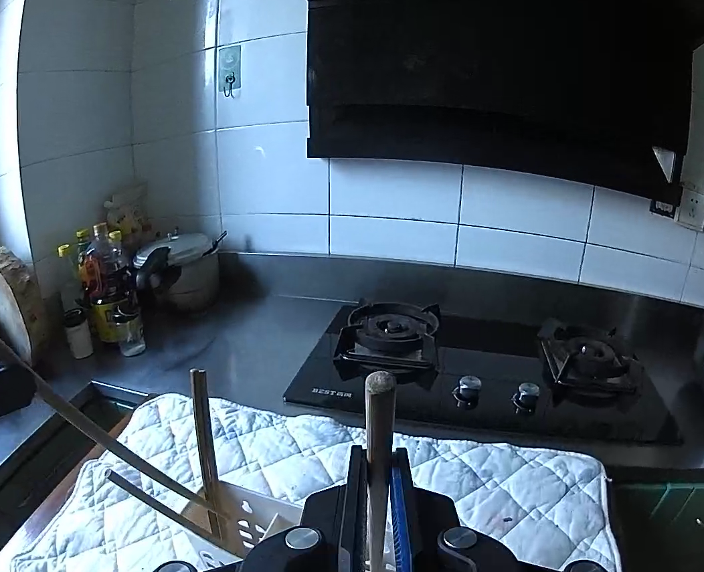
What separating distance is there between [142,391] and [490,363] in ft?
2.295

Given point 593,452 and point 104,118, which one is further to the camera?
point 104,118

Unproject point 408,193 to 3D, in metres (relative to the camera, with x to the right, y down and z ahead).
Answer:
(0.135, -0.229, 0.992)

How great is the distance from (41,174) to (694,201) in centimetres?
164.7

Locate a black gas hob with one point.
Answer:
(482, 376)

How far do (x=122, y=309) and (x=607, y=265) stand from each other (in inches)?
45.98

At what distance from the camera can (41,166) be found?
80.2 cm

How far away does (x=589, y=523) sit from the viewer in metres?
0.382

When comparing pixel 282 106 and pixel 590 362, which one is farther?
pixel 282 106

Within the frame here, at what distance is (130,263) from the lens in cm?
90.7

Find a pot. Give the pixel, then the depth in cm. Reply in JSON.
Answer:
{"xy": [193, 280], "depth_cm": 100.2}

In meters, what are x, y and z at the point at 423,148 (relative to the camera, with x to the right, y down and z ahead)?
(0.154, -0.314, 0.884)

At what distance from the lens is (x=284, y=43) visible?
0.928 meters

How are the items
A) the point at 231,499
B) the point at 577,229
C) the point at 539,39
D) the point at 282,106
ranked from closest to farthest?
1. the point at 231,499
2. the point at 539,39
3. the point at 577,229
4. the point at 282,106

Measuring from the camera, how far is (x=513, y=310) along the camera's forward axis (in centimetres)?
98.8

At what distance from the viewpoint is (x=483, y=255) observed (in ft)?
3.259

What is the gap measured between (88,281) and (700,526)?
4.770 ft

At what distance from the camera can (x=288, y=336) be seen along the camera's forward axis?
2.992ft

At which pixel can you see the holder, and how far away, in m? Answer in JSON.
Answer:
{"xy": [247, 527], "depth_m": 0.316}

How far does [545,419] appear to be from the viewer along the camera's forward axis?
622 millimetres
